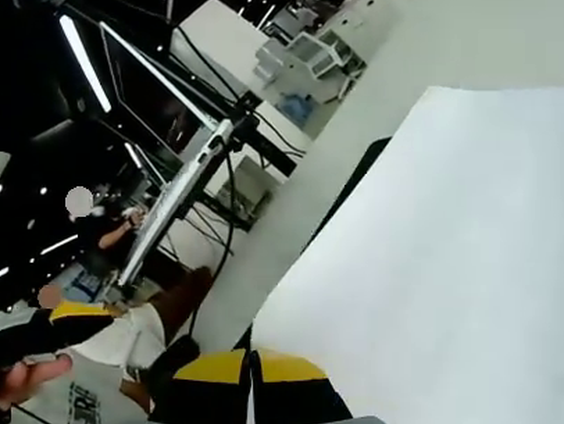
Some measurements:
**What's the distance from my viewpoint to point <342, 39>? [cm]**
about 248.4 cm

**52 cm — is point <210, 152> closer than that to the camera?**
yes

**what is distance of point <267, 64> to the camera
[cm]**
about 349.4 cm

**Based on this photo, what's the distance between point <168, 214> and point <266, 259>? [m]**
about 0.135 m

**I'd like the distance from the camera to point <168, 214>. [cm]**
about 34.9 cm

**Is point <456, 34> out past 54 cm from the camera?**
no

